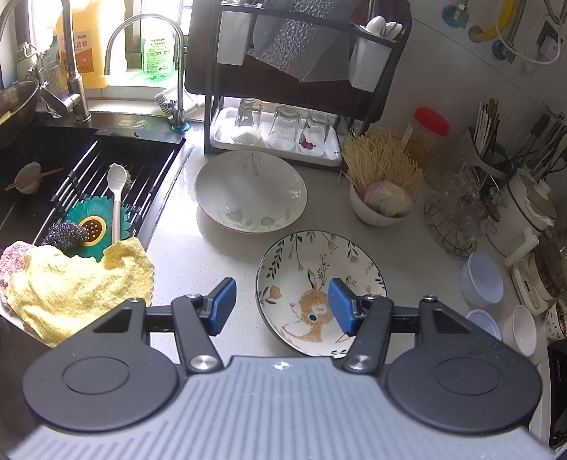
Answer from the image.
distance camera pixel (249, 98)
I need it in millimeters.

498 millimeters

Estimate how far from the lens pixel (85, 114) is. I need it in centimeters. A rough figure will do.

49 centimeters

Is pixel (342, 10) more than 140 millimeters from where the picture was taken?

yes

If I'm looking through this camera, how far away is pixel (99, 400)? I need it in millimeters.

37 millimeters

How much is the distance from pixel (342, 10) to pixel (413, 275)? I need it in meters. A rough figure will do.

0.46 meters

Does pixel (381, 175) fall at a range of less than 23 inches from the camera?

yes

